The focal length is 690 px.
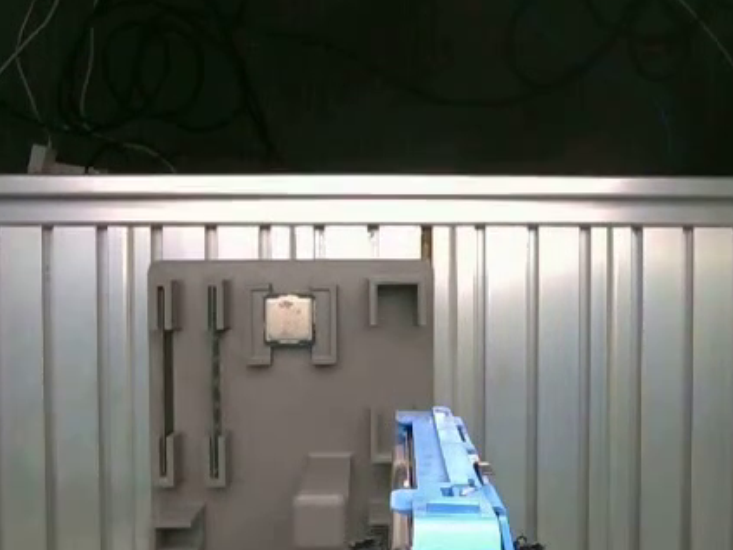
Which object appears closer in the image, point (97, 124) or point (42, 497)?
point (42, 497)

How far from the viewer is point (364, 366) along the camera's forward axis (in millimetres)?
496

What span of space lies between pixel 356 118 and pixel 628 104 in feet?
1.759

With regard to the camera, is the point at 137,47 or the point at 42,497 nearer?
the point at 42,497

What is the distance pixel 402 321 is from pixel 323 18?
3.283ft

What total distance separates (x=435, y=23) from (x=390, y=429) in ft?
3.427

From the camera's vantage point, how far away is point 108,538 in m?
0.503

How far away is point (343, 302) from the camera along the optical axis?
498 millimetres

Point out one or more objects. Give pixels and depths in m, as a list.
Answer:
- ribbed metal table (674, 412): 0.504 m
- grey fixture plate (291, 401): 0.495 m
- disk (441, 490): 0.154 m

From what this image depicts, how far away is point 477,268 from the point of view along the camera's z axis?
20.03 inches

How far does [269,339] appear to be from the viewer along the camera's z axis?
48.8 centimetres

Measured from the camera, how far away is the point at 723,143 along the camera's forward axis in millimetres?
1343

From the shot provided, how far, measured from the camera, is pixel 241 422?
495 mm

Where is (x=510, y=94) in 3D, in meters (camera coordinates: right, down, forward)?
(0.281, -0.350, 1.343)

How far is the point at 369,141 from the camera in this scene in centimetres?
134.1

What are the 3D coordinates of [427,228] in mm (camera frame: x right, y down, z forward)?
(45, -34, 513)

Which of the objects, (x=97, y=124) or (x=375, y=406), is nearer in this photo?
(x=375, y=406)

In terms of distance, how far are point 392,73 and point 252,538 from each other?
3.402 ft
